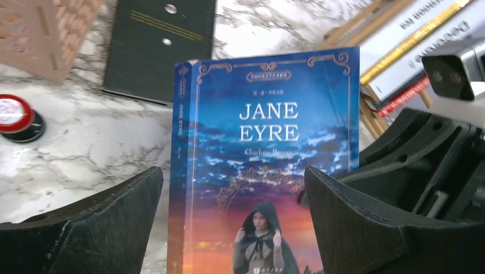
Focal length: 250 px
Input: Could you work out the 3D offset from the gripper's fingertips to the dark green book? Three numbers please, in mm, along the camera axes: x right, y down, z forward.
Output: (-117, -184, 223)
